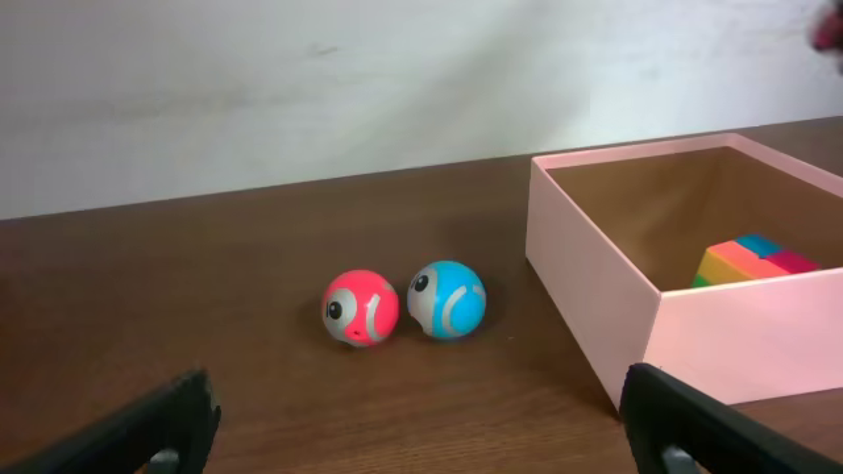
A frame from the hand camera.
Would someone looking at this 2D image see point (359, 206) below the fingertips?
No
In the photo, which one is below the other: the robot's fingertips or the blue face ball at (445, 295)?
The robot's fingertips
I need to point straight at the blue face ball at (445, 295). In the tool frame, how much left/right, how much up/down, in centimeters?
Right by 1.6 centimetres / down by 9.7 centimetres
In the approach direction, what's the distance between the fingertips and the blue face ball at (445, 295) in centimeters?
18.2 centimetres
